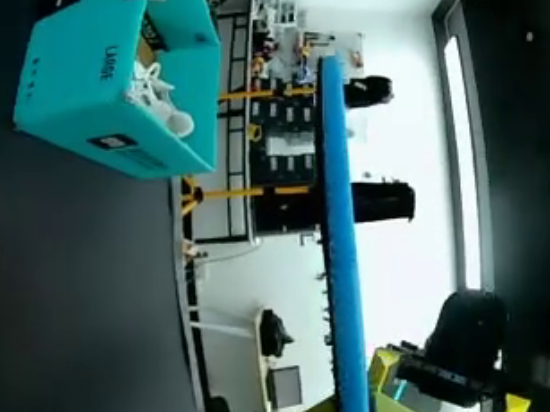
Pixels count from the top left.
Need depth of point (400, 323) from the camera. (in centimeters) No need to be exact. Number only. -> 308
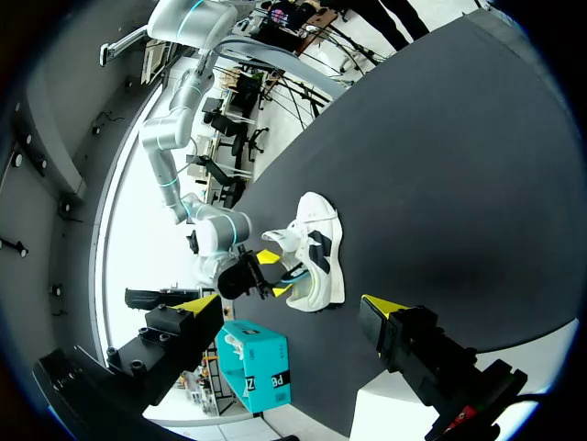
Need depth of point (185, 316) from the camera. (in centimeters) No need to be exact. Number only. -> 7
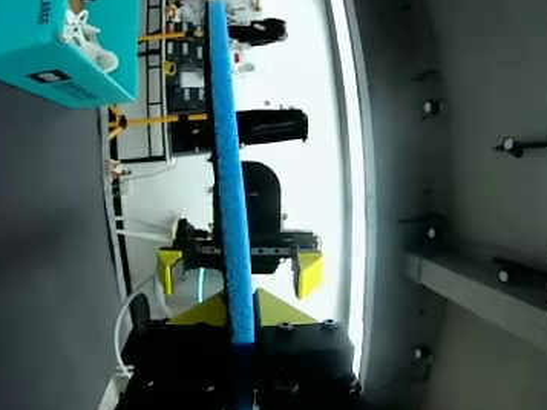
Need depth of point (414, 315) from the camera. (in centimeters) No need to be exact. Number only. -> 342
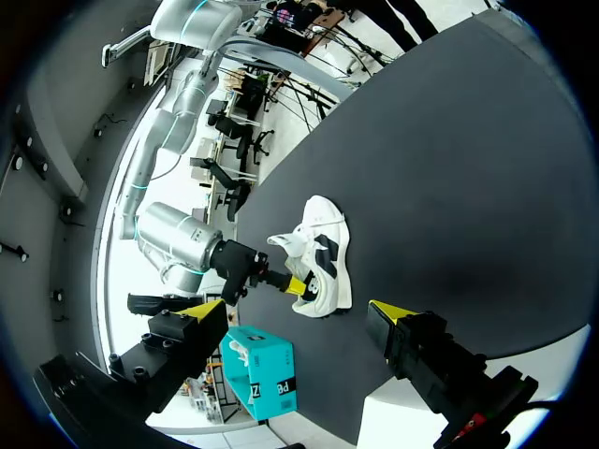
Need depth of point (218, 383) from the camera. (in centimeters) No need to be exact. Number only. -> 255
